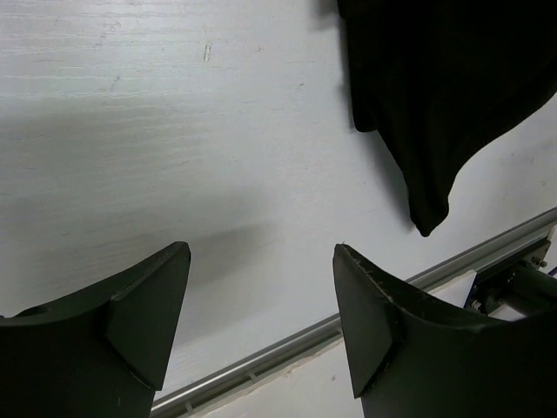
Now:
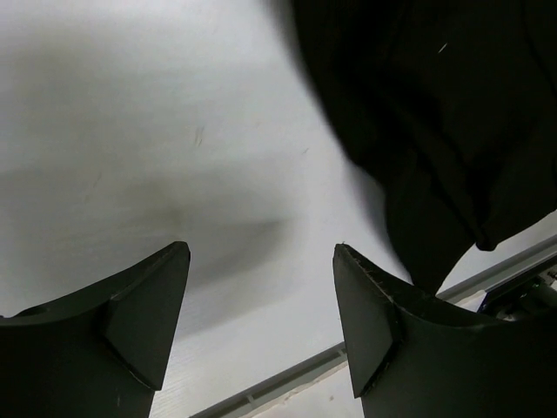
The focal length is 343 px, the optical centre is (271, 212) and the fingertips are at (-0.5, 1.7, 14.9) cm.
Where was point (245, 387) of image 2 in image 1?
[247, 357]
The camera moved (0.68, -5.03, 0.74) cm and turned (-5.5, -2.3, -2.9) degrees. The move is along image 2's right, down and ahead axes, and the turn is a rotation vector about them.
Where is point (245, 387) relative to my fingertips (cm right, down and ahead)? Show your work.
Same point in image 1: (247, 357)
Lens distortion: small
Without the rotation = (247, 357) rotated by (5.5, 2.3, 2.9) degrees = (255, 318)
Shift in y = 318 - 387 = -69 px
Pixels from centre = 318 - 212 = 106 px
Depth = (focal length · move down - pixels from centre · move ahead) / shift = (343 · (-5.03) - 106 · 0.74) / (-69) = (-1725.29 - 78.44) / (-69) = -1803.73 / (-69) = 26.1 cm
Right of the camera = (x - centre x) · depth / focal length = (245 - 271) · 26.1 / 343 = -2.0 cm
Down from the camera = (y - centre y) · depth / focal length = (387 - 212) · 26.1 / 343 = 13.3 cm
From the fingertips = (right, down, depth) - fingertips = (-2.0, 13.3, 26.1) - (-0.5, 1.7, 14.9) = (-1.5, 11.6, 11.2) cm
Between the fingers? no
